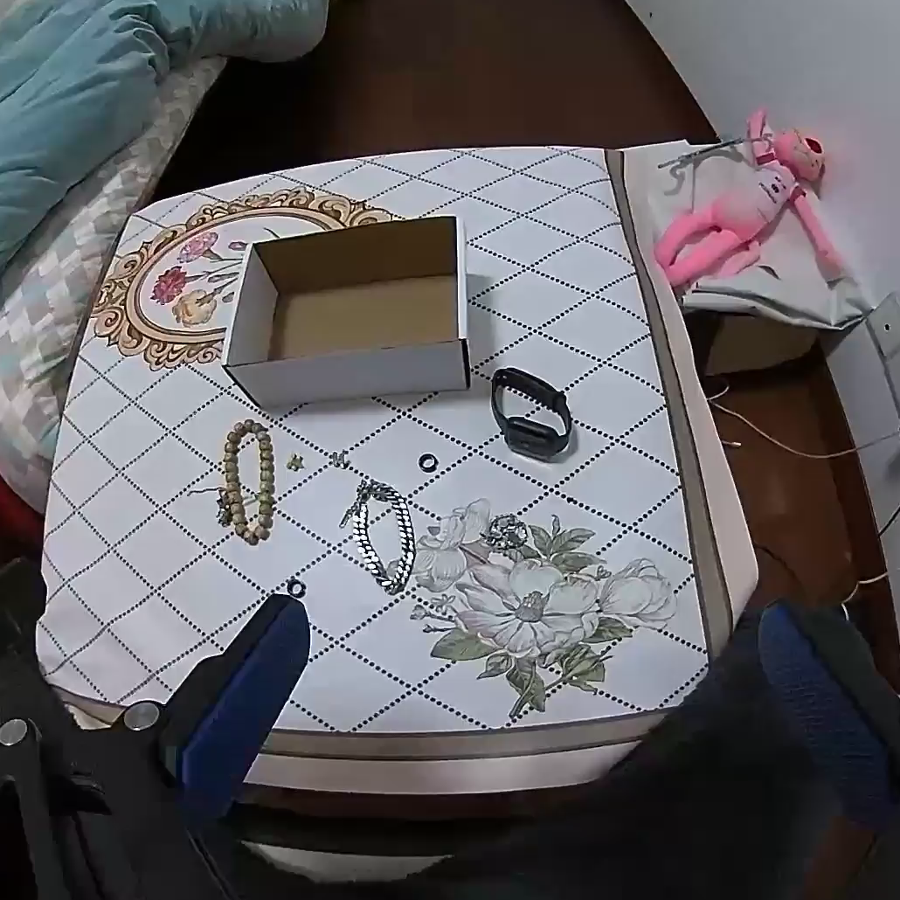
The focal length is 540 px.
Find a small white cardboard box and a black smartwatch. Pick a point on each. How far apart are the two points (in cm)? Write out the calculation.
Small white cardboard box: pixel (356, 310), depth ≈ 43.0 cm
Black smartwatch: pixel (536, 440), depth ≈ 37.0 cm
Difference in the image plane ≈ 18.7 cm
Depth difference = 43.0 - 37.0 = 6.0 cm
Straight-line distance = sqrt(difference in the image plane^2 + depth difference^2) = sqrt(18.7^2 + 6.0^2) = 19.6 cm
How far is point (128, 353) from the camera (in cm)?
40.8
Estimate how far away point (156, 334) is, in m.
0.417
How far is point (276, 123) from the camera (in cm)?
115.2
